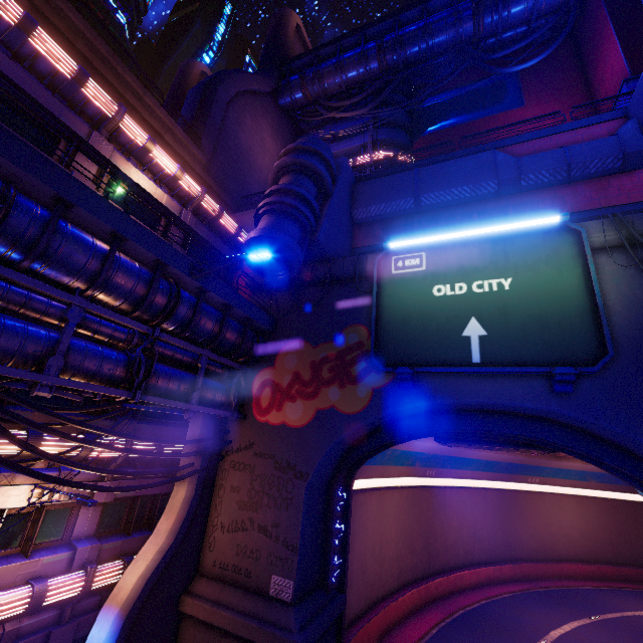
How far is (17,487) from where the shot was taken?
10.7 meters

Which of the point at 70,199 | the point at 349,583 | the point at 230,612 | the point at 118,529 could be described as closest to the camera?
the point at 70,199

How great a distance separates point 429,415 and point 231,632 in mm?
10947

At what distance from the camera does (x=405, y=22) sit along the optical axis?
29.3 metres

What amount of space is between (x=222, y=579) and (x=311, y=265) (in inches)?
553

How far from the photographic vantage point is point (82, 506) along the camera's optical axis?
12828 mm

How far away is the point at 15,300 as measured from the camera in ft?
27.8

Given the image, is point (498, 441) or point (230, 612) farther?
point (498, 441)

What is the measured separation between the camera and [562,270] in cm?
1143

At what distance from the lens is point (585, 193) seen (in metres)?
14.7

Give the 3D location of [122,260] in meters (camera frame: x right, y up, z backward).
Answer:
(-6.04, 1.84, -9.73)

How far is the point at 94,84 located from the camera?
525 inches

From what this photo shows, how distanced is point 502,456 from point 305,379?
26460 mm

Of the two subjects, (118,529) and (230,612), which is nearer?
(230,612)

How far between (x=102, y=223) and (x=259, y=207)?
6831 mm

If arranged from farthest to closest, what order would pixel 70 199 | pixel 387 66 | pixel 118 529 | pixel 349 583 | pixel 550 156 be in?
pixel 387 66 → pixel 349 583 → pixel 550 156 → pixel 118 529 → pixel 70 199

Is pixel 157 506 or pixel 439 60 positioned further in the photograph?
pixel 439 60

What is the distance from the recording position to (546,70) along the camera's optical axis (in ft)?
92.4

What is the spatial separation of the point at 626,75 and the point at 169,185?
2876cm

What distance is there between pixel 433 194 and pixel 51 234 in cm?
1651

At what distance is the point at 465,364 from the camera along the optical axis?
1159 cm

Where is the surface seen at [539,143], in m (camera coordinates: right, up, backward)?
(11.21, 9.19, -16.56)

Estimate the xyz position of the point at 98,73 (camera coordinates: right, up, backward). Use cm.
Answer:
(-1091, 1214, -1577)
